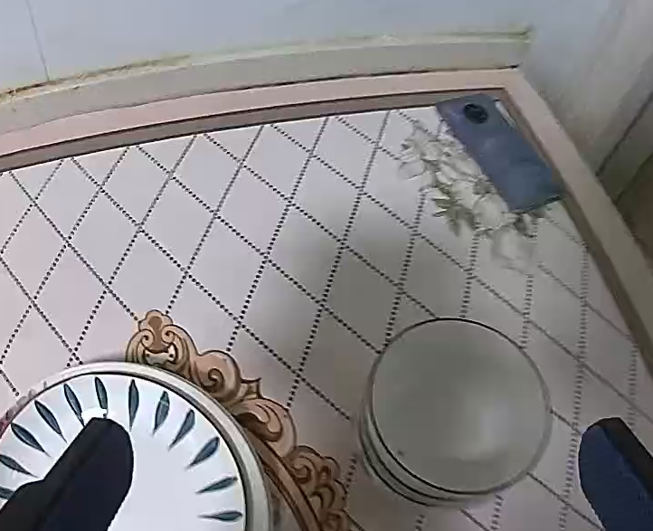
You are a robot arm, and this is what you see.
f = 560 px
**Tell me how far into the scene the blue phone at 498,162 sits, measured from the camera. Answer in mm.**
550 millimetres

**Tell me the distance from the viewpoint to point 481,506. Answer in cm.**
37.3 centimetres

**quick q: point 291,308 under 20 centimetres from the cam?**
no

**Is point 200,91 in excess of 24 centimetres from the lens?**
yes

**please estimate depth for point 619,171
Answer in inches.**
24.7 inches

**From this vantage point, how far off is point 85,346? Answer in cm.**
40.8 centimetres

